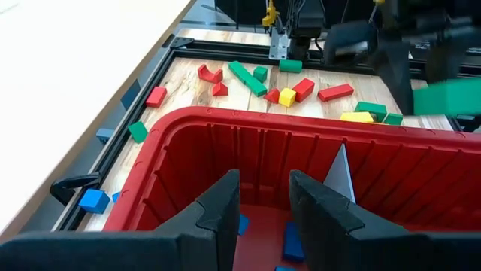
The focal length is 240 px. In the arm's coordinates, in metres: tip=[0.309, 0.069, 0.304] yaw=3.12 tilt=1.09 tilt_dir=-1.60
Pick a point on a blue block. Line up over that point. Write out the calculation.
Blue block: pixel (95, 199)
Spot straight below the gripper: below the image
Offset right in the image ≈ -0.252 m
Offset up in the image ≈ 0.134 m
Image right, in the arm's axes = (cos(yaw), sin(yaw)) = (cos(3.12), sin(3.12)) = (-1.000, 0.022)
Image up, in the arm's axes = (-sin(yaw), cos(yaw)) = (-0.022, -1.000)
Move = offset right × image right + offset up × image up = -0.252 × (-1.000, 0.022) + 0.134 × (-0.022, -1.000) = (0.249, -0.140) m
New position = tip + move = (0.309, 0.069) + (0.249, -0.140) = (0.558, -0.071) m
Length of the move = √(0.249² + (-0.140)²) = 0.286 m
Lined up to begin with (within 0.02 m)? 0.286 ≥ 0.02, so no
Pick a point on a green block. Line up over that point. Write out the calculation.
Green block: pixel (449, 97)
Spot straight below the gripper: below the image
Offset right in the image ≈ 0.176 m
Offset up in the image ≈ 0.113 m
Image right, in the arm's axes = (cos(yaw), sin(yaw)) = (cos(3.12), sin(3.12)) = (-1.000, 0.022)
Image up, in the arm's axes = (-sin(yaw), cos(yaw)) = (-0.022, -1.000)
Move = offset right × image right + offset up × image up = 0.176 × (-1.000, 0.022) + 0.113 × (-0.022, -1.000) = (-0.178, -0.109) m
New position = tip + move = (0.309, 0.069) + (-0.178, -0.109) = (0.131, -0.040) m
Length of the move = √((-0.178)² + (-0.109)²) = 0.209 m
Lined up to begin with (within 0.02 m)? 0.209 ≥ 0.02, so no
